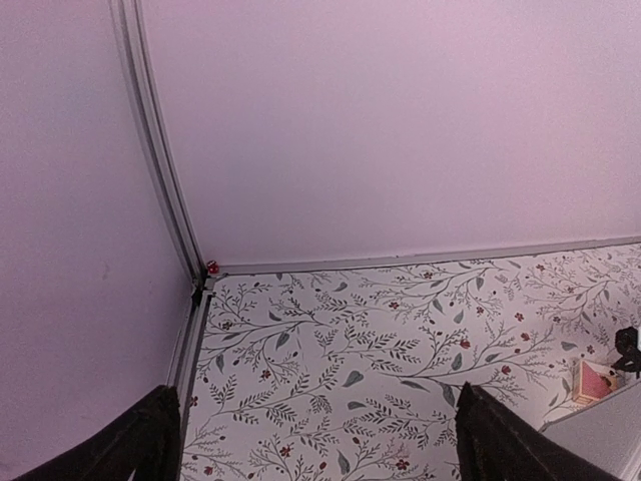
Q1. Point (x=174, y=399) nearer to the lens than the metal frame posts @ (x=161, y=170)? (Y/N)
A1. Y

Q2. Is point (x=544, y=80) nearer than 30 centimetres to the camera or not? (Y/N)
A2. N

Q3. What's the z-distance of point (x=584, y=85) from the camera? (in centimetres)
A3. roughly 41.0 centimetres

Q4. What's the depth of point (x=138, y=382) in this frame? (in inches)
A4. roughly 15.1 inches

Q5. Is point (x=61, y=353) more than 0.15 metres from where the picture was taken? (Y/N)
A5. Y

